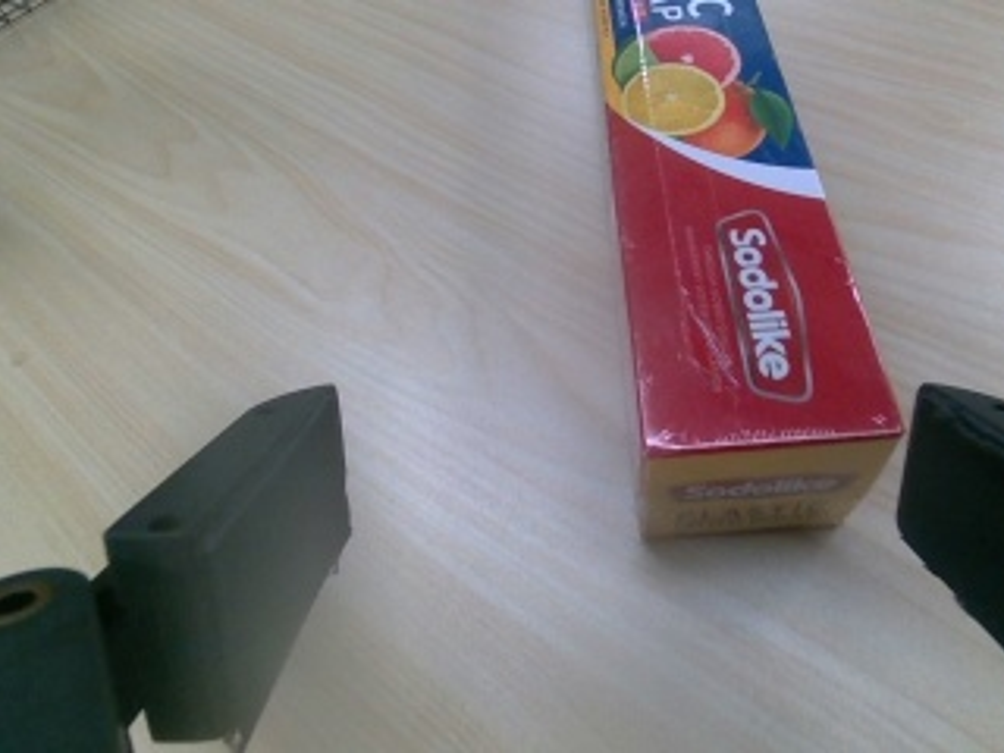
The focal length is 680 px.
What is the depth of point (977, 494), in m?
0.08
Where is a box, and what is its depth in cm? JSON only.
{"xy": [770, 425], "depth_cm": 13.5}
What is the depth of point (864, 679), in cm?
15.3
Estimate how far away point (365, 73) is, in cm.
30.2
